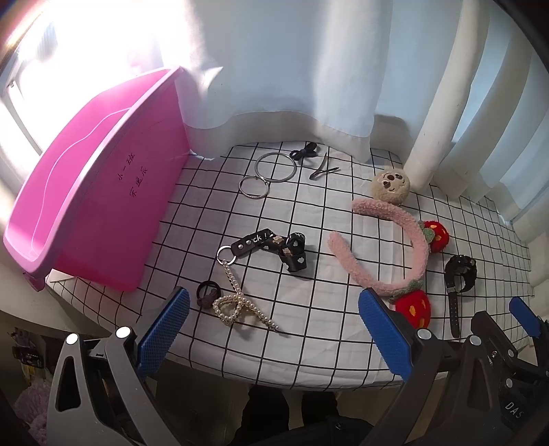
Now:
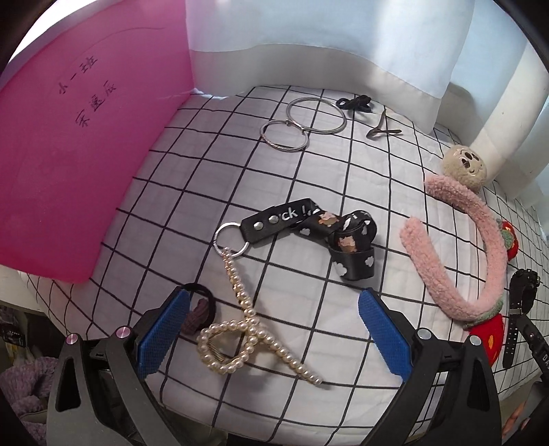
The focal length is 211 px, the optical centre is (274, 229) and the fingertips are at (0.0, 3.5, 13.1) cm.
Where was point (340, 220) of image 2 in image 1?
[284, 239]
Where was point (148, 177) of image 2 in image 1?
[170, 221]
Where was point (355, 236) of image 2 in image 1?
[290, 247]
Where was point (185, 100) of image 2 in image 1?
[186, 161]
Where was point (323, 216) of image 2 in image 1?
[275, 238]
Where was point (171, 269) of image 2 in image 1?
[193, 275]
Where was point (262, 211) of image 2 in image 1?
[242, 238]
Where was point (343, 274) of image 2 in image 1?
[287, 269]
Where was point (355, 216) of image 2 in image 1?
[291, 236]
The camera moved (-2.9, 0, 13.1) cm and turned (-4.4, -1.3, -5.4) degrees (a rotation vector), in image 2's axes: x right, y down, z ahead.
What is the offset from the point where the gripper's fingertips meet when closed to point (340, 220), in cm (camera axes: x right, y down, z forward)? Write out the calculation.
Same point in image 1: (284, 239)
Lens distortion: small
Corrected for the turn = (284, 239) rotated by (4.4, 1.3, 5.4) degrees = (289, 224)
Disparity in x = 289 - 340 = -51 px
Pixels from centre = 289 - 274 = 15 px
Depth = (focal length * move right - pixels from centre * move ahead) / disparity = (211 * (-2.9) - 15 * 13.1) / (-51) = (-611.9 - 196.5) / (-51) = -808.4 / (-51) = 15.9 cm
Right of the camera: about 5.1 cm
Down from the camera: about -0.6 cm
From the fingertips = (right, down, depth) - fingertips = (5.1, -0.6, 15.9) - (0.0, 3.5, 13.1) = (5.1, -4.1, 2.8) cm
Would the fingertips close on that exact spot? no
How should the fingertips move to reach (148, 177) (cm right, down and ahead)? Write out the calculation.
Same point in image 1: (170, 221)
Lens distortion: too large to triangulate
Depth by eye: about 18.5 cm
Right of the camera: about -13.0 cm
Down from the camera: about -5.3 cm
From the fingertips = (right, down, depth) - fingertips = (-13.0, -5.3, 18.5) - (0.0, 3.5, 13.1) = (-13.0, -8.8, 5.4) cm
Would the fingertips close on that exact spot? no
